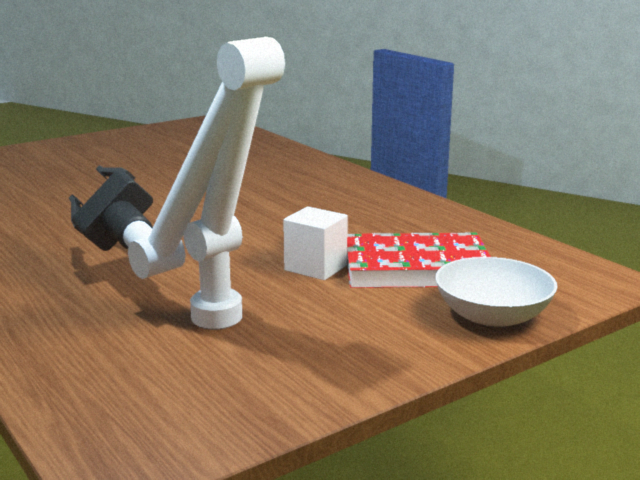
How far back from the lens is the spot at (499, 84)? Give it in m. 3.61 m
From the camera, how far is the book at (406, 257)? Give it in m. 1.31 m
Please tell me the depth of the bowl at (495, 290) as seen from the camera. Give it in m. 1.23 m
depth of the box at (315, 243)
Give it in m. 1.28 m
